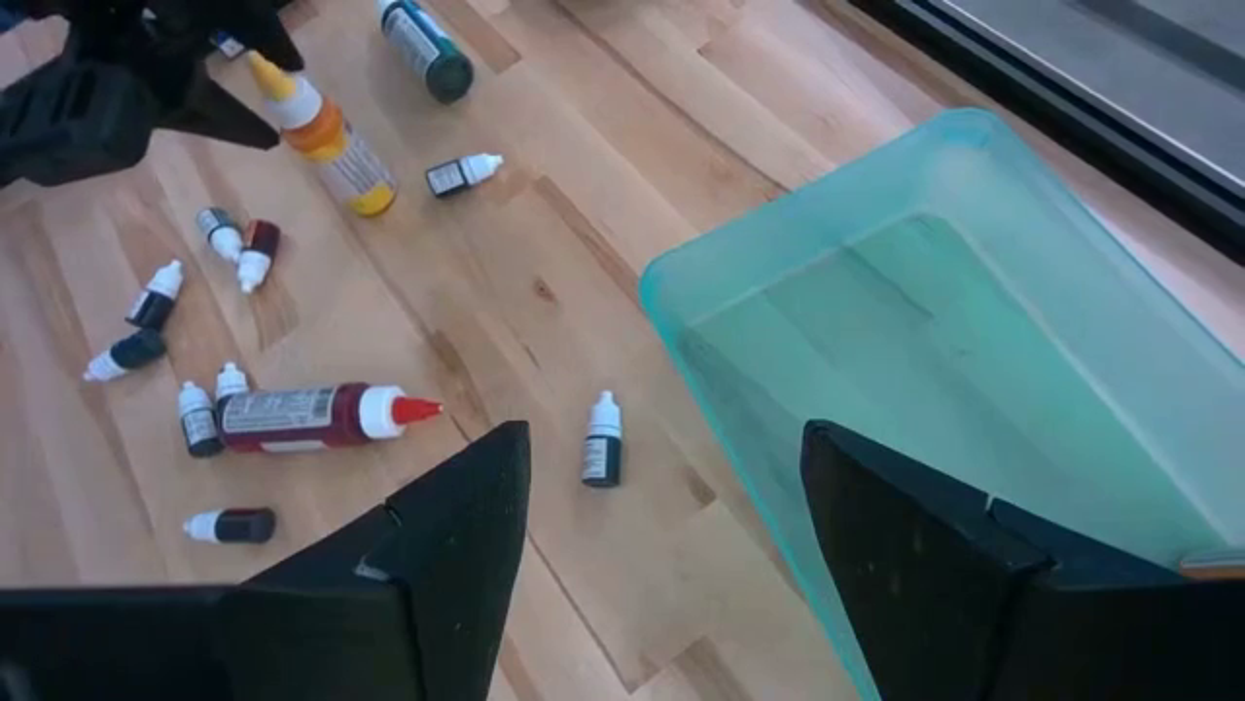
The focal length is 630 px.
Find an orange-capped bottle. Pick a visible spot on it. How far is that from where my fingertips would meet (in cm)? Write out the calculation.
Where the fingertips would meet: at (682, 457), depth ≈ 10.9 cm
Orange-capped bottle: at (318, 133), depth ≈ 35.2 cm
Ahead = object depth - fingertip depth = 35.2 - 10.9 = 24.3 cm
Right of the fingertips ≈ -18.1 cm
Down from the fingertips ≈ -14.0 cm
Distance = √(ahead² + right² + down²) = √(24.3² + (-18.1)² + (-14.0)²) = 33.4 cm
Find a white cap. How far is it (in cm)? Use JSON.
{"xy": [607, 415], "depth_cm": 32.4}
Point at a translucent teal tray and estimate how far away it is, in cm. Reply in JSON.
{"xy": [919, 304], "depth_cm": 33.3}
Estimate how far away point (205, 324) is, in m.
0.408
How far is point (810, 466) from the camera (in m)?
0.113
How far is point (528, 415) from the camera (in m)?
0.346
